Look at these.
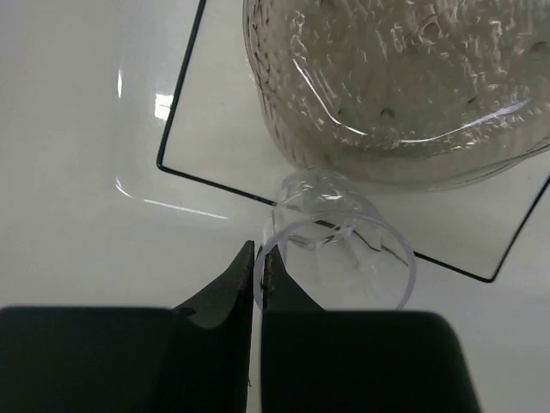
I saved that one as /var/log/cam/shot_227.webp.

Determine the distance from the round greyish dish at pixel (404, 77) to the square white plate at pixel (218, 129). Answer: Best guess: 10.2 centimetres.
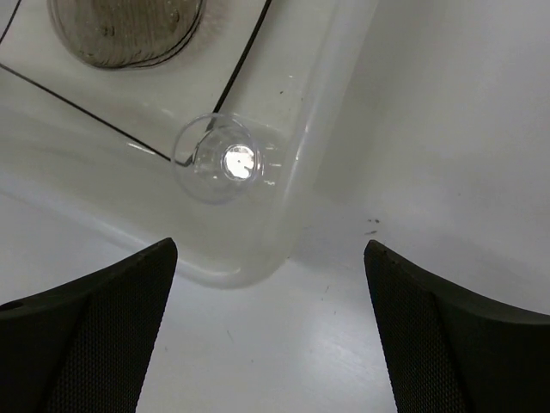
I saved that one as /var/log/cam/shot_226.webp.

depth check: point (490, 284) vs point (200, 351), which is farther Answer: Farther: point (200, 351)
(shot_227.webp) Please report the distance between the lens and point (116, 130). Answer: Its depth is about 20.2 centimetres.
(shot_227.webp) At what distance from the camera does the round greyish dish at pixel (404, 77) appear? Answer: 17.2 centimetres, roughly.
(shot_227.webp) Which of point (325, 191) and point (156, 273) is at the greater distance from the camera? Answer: Point (156, 273) lies farther out.
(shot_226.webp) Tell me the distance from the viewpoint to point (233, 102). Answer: About 30.2 centimetres.
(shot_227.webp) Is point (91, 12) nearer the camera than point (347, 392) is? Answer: no
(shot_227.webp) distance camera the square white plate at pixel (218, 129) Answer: The camera is 18.9 centimetres from the square white plate at pixel (218, 129).
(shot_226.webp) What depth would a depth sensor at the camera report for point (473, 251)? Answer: It's roughly 29.0 centimetres from the lens.
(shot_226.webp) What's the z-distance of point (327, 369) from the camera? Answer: Roughly 32.1 centimetres.
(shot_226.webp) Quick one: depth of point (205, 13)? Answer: Around 28.4 centimetres.
